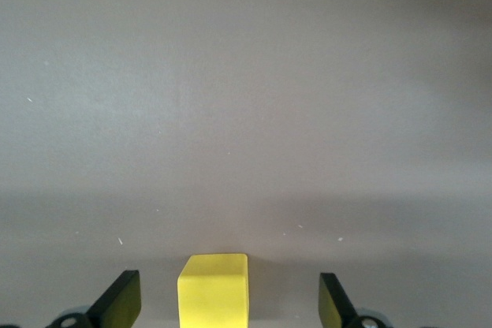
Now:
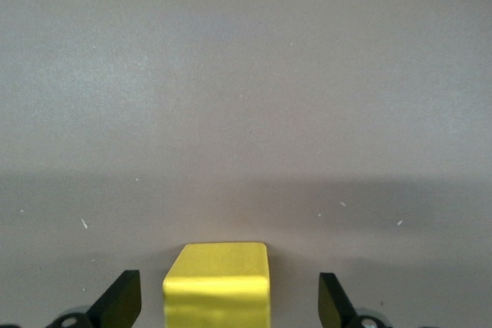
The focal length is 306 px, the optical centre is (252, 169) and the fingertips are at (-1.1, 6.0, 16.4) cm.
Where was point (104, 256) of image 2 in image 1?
[121, 265]
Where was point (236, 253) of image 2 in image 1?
[226, 261]
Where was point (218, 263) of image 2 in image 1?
[213, 268]
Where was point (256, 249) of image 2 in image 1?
[239, 258]
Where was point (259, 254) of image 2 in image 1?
[241, 261]
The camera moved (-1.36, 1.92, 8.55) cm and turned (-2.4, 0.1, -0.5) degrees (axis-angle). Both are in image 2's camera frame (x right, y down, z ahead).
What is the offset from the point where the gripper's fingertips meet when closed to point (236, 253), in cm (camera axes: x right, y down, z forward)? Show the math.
Match in image 1: (226, 261)
Lens distortion: small
With the camera's turn undone = (226, 261) rotated by (2.4, -0.1, 0.5) degrees = (225, 247)
Shift in x = 225 - 236 = -11 px
Pixels from centre = 225 - 252 = -27 px
Depth = (focal length * move right - pixels from centre * move ahead) / shift = (306 * (-1.36) - (-27) * 8.55) / (-11) = (-416.16 - (-230.85)) / (-11) = -185.31 / (-11) = 16.8 cm
Right of the camera = (x - centre x) * depth / focal length = (236 - 252) * 16.8 / 306 = -0.9 cm
Down from the camera = (y - centre y) * depth / focal length = (253 - 169) * 16.8 / 306 = 4.6 cm
From the fingertips = (right, down, depth) - fingertips = (-0.9, 4.6, 16.8) - (-1.1, 6.0, 16.4) = (0.2, -1.4, 0.4) cm
Between the fingers? maybe
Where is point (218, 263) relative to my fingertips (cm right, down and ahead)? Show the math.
Match in image 1: (213, 268)
Lens distortion: small
With the camera's turn undone = (213, 268) rotated by (2.4, -0.1, 0.5) degrees = (212, 254)
Shift in y = 254 - 263 = -9 px, too small to triangulate
Depth: about 16.1 cm
Right of the camera = (x - centre x) * depth / focal length = (218 - 252) * 16.1 / 306 = -1.8 cm
Down from the camera = (y - centre y) * depth / focal length = (263 - 169) * 16.1 / 306 = 4.9 cm
From the fingertips = (right, down, depth) - fingertips = (-1.8, 4.9, 16.1) - (-1.1, 6.0, 16.4) = (-0.7, -1.1, -0.3) cm
Between the fingers? maybe
